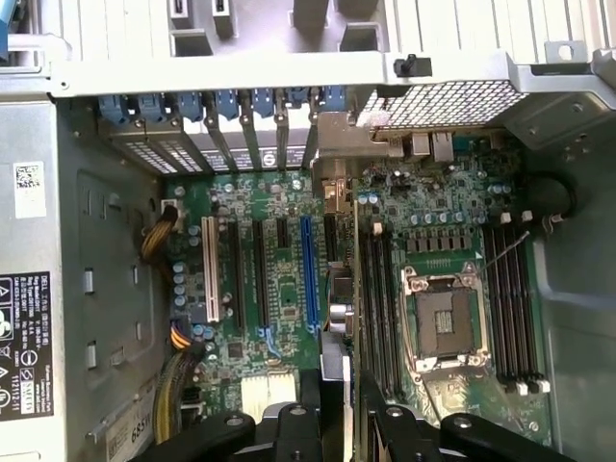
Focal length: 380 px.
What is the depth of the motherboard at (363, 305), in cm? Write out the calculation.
Real span ≈ 31.3 cm
Endpoints: (175, 325), (535, 287)
Span in pixels = √((535 − 175)² + (325 − 287)²) = 362 px
Distance from the camera = focal length × real span / span in pixels = 380 × 31.3 / 362 = 32.9 cm
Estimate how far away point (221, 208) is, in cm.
32.5
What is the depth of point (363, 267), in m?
0.33
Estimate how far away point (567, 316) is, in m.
0.31
